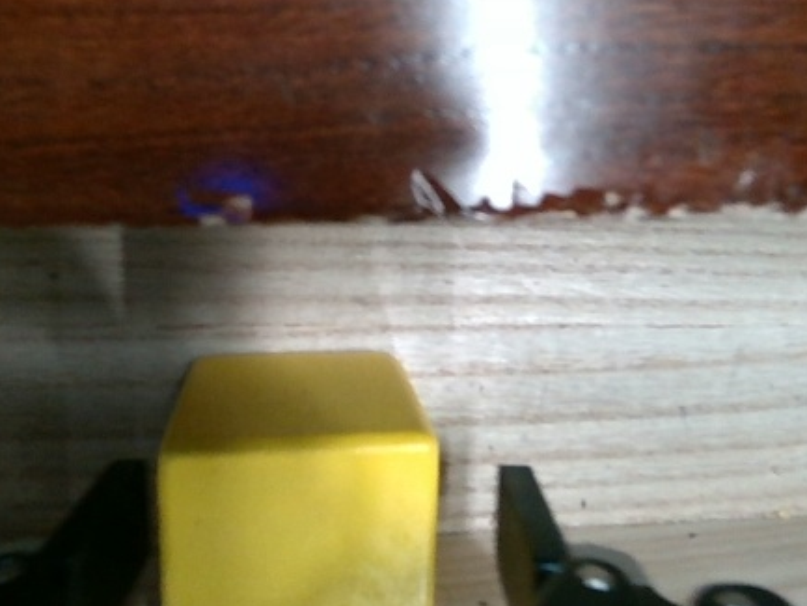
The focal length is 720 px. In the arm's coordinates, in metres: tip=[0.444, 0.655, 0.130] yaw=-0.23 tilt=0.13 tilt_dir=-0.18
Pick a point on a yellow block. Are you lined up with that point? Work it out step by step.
Yellow block: pixel (299, 528)
Spot straight below the gripper: (328, 493)
Gap right in the picture ≈ -0.007 m
Gap up in the picture ≈ 0.012 m, ignoring height (the point only appears below the landing spot because of the viewpoint)
Picture right, in the arm's axes = (cos(yaw), sin(yaw)) = (cos(-0.23), sin(-0.23)) = (0.974, -0.228)
Picture up, in the arm's axes = (-sin(yaw), cos(yaw)) = (0.228, 0.974)
Move = gap right * picture right + gap up * picture up = -0.007 * (0.974, -0.228) + 0.012 * (0.228, 0.974) = (-0.004, 0.013) m
Target = tip + move = (0.444, 0.655) + (-0.004, 0.013) = (0.440, 0.668) m
Length of the move = sqrt((-0.004)^2 + 0.013^2) = 0.014 m
Lined up (within 0.02 m)? 0.014 < 0.02, so yes
